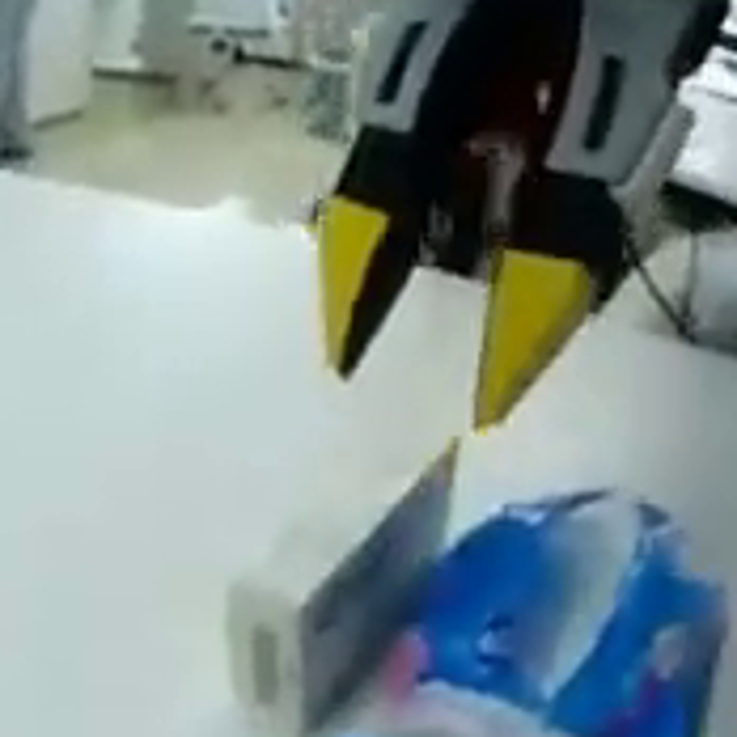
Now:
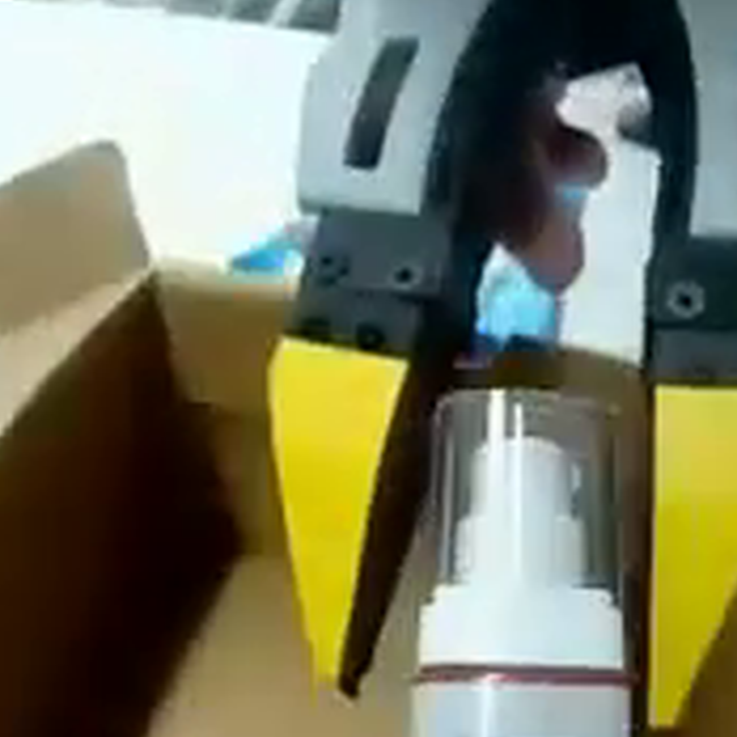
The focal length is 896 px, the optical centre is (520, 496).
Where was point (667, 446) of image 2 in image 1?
moved
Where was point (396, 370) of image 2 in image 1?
moved
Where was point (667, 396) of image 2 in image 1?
moved
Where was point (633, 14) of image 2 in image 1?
moved
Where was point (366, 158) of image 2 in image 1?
moved
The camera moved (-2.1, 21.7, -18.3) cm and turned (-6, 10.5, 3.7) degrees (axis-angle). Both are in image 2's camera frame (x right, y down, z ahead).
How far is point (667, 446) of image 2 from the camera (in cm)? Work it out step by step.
In image 1: it moved, so can't triangulate
Depth ≈ 11.5 cm
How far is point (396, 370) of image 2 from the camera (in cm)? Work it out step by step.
In image 1: it moved, so can't triangulate
Depth ≈ 12.0 cm
